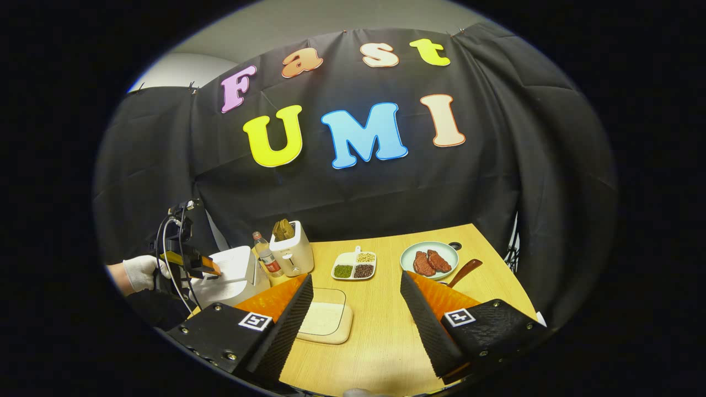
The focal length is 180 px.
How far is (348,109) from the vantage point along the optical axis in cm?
67.2

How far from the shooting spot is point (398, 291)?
1.439ft

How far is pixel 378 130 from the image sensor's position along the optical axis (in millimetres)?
697

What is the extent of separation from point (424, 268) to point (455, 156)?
0.558 m

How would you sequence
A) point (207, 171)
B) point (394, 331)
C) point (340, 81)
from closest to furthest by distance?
point (394, 331), point (340, 81), point (207, 171)

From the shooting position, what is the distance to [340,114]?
682mm

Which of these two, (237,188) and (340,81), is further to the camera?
(237,188)

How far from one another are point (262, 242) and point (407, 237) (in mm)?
565

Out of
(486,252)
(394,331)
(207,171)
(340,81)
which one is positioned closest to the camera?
(394,331)

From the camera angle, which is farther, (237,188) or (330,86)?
(237,188)

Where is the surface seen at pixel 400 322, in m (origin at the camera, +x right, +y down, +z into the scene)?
(0.113, 0.333, 0.329)

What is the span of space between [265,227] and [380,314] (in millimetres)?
772

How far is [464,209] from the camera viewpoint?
2.479 ft

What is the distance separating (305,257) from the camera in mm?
581

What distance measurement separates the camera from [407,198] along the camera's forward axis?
0.779 m

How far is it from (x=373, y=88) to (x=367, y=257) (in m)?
0.794

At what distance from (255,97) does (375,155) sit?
27.43 inches

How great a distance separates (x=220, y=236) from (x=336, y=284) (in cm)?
90.4

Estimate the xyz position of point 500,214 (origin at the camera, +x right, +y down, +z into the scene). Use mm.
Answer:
(711, 70, 646)

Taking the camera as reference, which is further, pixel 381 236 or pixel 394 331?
pixel 381 236

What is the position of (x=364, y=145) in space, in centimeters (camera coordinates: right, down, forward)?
(4.3, -27.2, 72.4)

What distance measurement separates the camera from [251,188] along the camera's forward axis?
80.5 centimetres

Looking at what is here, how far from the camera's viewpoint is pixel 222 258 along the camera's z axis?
46.4 cm
